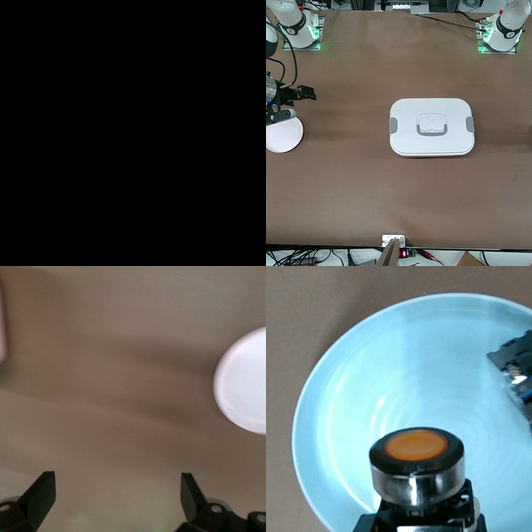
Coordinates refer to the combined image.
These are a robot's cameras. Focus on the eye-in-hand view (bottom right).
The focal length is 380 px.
Find out if the orange switch at (x=418, y=469) is farther than 21 cm from the camera
No
Let me check the distance from the orange switch at (x=418, y=469) to pixel (x=366, y=499). (in cm)
~13.7 cm
Identify whichever of pixel (x=332, y=531) and pixel (x=285, y=279) lies farther from the camera.
Pixel (x=332, y=531), it's more distant.
Please report the distance between the lens and pixel (x=366, y=499). (in cm)
Pixel (x=366, y=499) sits about 25.8 cm away.
Does pixel (x=379, y=336) lie beyond 50 cm of the camera?
No
From this vantage point, how far off is pixel (x=402, y=276), in cm?
20.5 cm, roughly.
